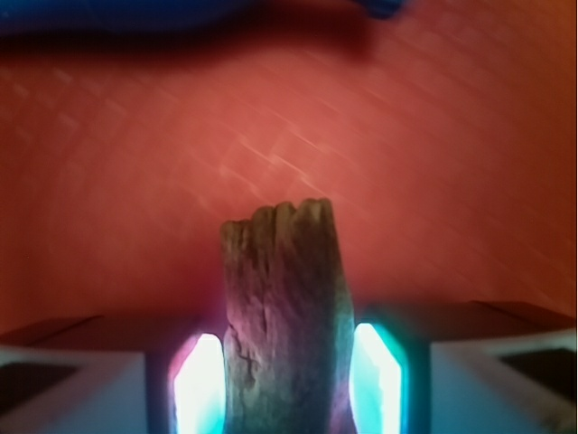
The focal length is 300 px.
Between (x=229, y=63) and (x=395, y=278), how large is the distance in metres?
0.064

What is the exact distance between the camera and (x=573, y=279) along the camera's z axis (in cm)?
7.1

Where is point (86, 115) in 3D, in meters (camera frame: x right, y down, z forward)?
(-0.044, -0.025, 0.067)

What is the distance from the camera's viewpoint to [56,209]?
66 millimetres

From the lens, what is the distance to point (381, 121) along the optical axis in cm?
6.9

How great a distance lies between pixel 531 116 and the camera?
7.1 cm

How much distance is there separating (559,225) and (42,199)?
0.128 metres

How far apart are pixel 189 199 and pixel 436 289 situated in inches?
2.43

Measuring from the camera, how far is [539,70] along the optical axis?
0.071 meters

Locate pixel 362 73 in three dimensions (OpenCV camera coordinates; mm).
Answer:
(21, -35, 69)

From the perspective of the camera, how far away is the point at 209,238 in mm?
68

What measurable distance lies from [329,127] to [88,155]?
0.184 ft

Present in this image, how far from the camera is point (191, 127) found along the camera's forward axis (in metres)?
0.068

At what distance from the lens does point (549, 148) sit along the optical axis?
0.233ft

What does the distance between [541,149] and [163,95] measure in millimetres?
96

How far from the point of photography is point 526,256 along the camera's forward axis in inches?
2.78

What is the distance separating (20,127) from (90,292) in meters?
0.043

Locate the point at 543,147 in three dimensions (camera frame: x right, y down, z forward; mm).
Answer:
(70, -19, 71)
